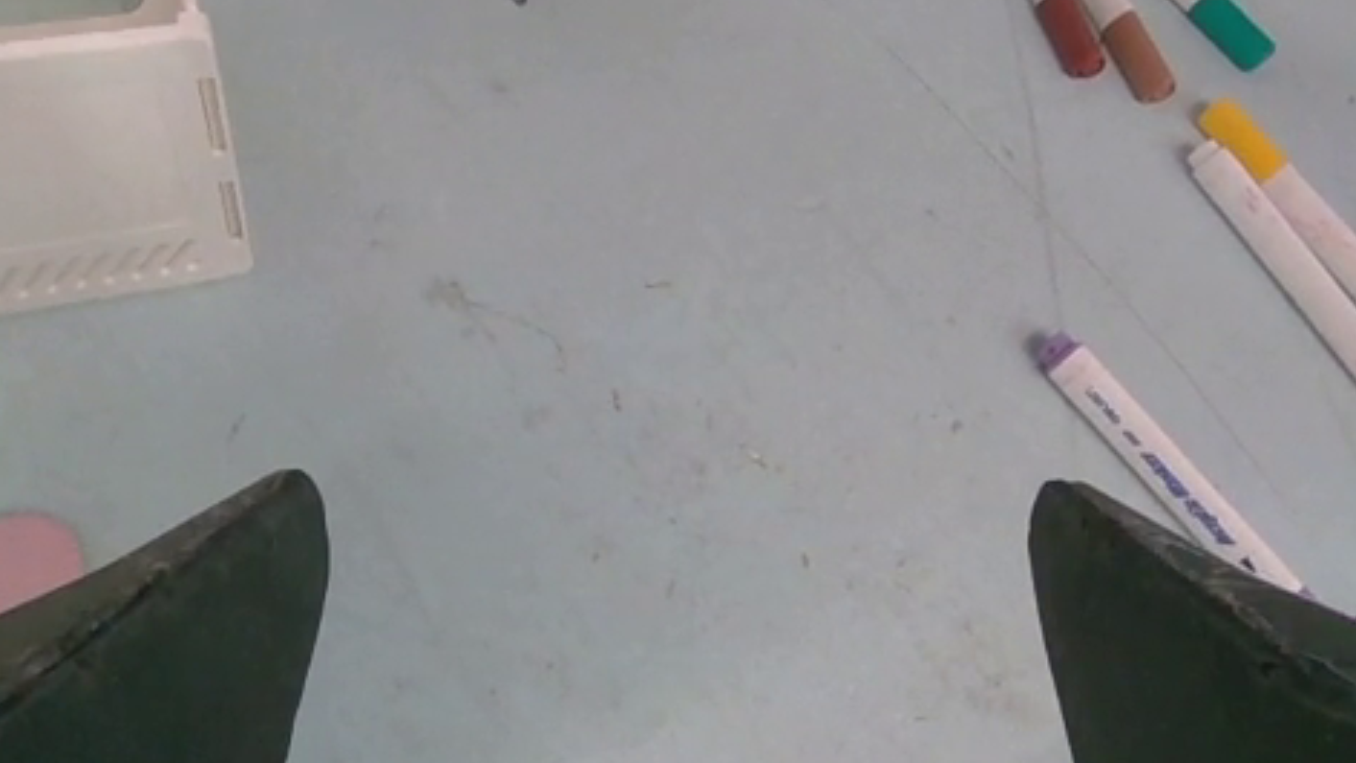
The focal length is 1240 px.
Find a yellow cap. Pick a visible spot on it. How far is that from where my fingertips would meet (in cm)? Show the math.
Where the fingertips would meet: at (670, 515), depth ≈ 14.9 cm
Yellow cap: at (1230, 131), depth ≈ 40.1 cm
Forward = object depth − fingertip depth = 40.1 − 14.9 = 25.2 cm
Right of the fingertips ≈ 18.0 cm
Down from the fingertips ≈ -9.4 cm
Distance = √(forward² + right² + down²) = √(25.2² + 18.0² + (-9.4)²) = 32.4 cm
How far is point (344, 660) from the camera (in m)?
0.278
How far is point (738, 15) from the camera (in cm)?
39.0
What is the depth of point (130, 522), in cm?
28.1
